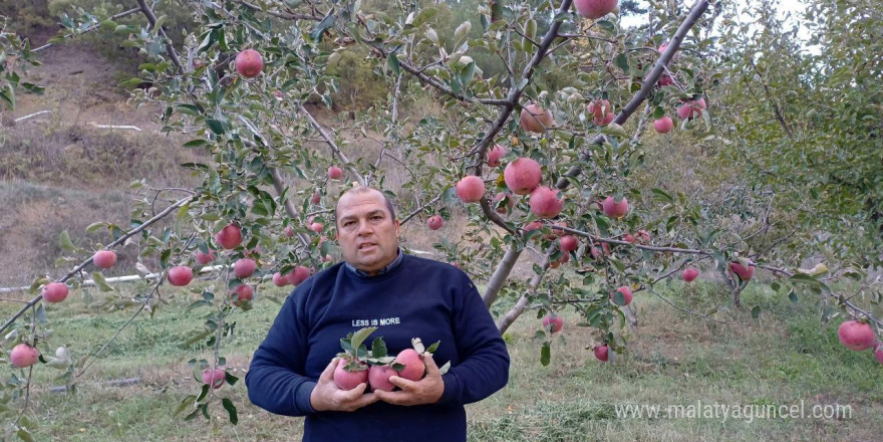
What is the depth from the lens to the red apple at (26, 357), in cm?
187.0
